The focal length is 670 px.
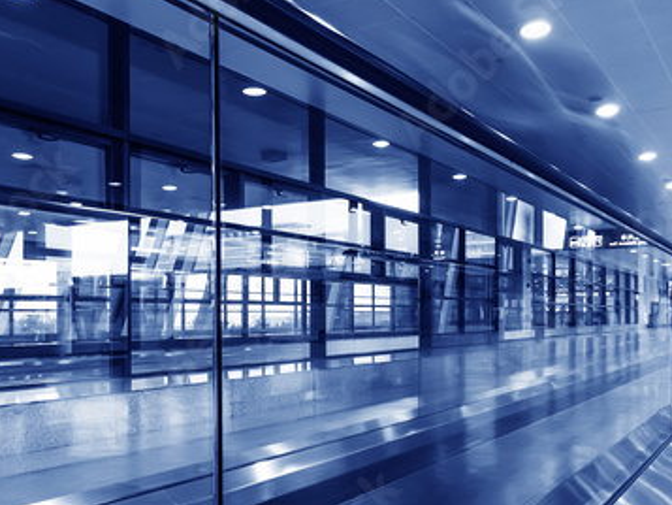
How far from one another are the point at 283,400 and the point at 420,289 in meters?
1.78

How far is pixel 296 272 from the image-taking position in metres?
5.68

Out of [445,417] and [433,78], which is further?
[433,78]

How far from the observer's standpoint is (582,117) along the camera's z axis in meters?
10.0

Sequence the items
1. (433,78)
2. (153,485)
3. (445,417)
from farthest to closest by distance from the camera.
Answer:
1. (433,78)
2. (445,417)
3. (153,485)

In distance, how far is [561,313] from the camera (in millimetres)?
11364

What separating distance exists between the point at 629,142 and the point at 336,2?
22.0ft

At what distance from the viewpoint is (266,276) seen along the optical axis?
551cm

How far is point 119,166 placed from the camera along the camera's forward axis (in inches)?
271

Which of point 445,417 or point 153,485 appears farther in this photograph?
point 445,417

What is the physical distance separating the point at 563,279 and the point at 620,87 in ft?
11.5

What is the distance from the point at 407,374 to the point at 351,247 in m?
1.67

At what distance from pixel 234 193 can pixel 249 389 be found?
12.1 feet

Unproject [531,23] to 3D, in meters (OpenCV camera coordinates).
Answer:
(2.04, -2.25, 7.01)

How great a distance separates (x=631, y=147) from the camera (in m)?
11.6

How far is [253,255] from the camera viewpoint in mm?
4843

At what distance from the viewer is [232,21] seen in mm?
1205

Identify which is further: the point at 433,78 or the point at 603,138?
the point at 603,138

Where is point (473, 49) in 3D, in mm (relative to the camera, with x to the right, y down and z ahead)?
(1591, -2170, 7692)

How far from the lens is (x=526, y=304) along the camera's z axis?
8892 mm

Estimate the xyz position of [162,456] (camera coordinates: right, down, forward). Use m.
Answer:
(-1.10, 1.36, 4.29)

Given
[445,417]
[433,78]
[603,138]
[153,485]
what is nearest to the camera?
[153,485]

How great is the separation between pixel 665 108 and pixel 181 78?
664 centimetres
